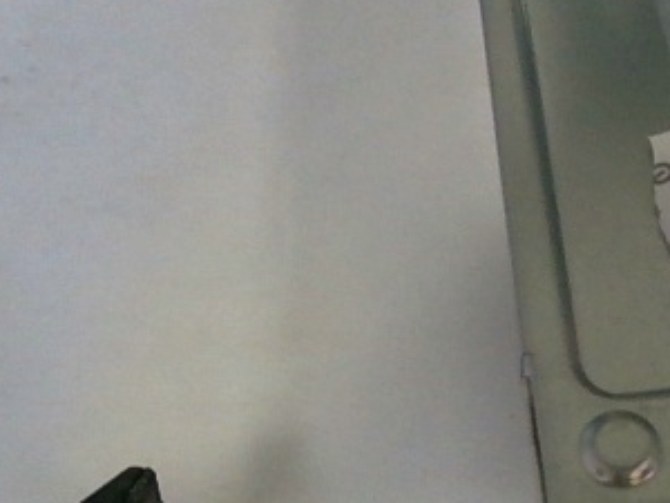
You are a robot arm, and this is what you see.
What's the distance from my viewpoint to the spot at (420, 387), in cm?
I'd say 13.4 cm.
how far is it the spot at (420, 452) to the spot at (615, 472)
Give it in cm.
That's roughly 5.5 cm.
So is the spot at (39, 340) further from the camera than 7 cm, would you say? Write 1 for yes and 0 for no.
1
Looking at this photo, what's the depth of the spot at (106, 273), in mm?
Roughly 163 mm.
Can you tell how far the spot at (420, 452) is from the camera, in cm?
12.8 cm or so.
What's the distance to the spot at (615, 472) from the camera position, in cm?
Somewhere near 7.5 cm.
